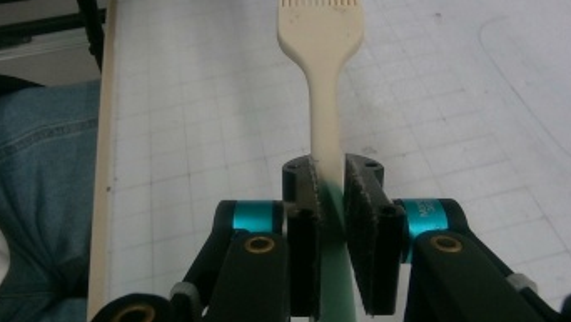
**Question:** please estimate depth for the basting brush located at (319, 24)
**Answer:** Somewhere near 120 mm.

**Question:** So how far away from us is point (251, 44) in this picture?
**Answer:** Approximately 286 mm.

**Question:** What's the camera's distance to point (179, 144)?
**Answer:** 238 mm from the camera.

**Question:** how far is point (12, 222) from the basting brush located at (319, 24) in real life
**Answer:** ~334 mm

